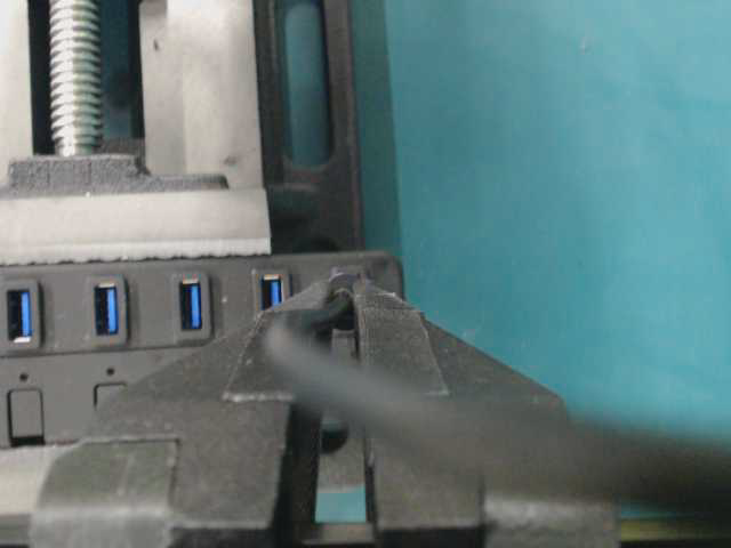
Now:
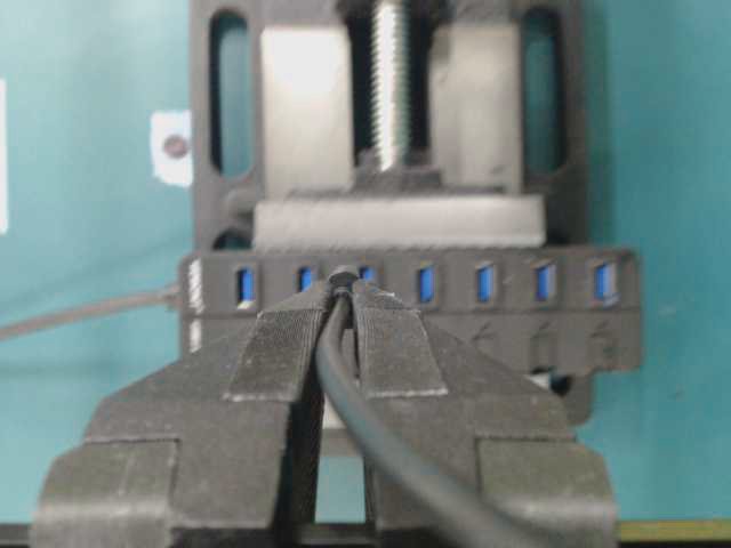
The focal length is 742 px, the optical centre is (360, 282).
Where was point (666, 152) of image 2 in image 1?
[458, 142]
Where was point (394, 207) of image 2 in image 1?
[65, 204]
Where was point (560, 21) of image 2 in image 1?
out of view
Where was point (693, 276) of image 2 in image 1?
[498, 291]
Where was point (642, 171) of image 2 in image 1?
[431, 165]
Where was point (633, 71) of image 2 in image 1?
[414, 45]
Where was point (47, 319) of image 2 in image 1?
out of view
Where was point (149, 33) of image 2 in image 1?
out of view
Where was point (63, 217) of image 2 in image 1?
out of view
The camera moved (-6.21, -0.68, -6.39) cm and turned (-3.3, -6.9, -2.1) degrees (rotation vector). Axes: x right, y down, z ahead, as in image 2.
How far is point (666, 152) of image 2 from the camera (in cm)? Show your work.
In image 1: (458, 142)
Lens distortion: small
Without the rotation = (458, 142) rotated by (3.3, 6.9, 2.1) degrees = (559, 99)
Disparity in x = 559 - 666 = -107 px
Pixels from centre = 559 - 360 = 199 px
Depth = (focal length * move right - pixels from centre * move ahead) / disparity = (742 * (-6.21) - 199 * (-6.39)) / (-107) = (-4607.82 - (-1271.61)) / (-107) = -3336.21 / (-107) = 31.2 cm
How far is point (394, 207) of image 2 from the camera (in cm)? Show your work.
In image 1: (65, 204)
Lens distortion: small
Without the rotation = (65, 204) rotated by (3.3, 6.9, 2.1) degrees = (166, 155)
Disparity in x = 166 - 394 = -228 px
Pixels from centre = 166 - 360 = -194 px
Depth = (focal length * move right - pixels from centre * move ahead) / disparity = (742 * (-6.21) - (-194) * (-6.39)) / (-228) = (-4607.82 - 1239.66) / (-228) = -5847.48 / (-228) = 25.6 cm
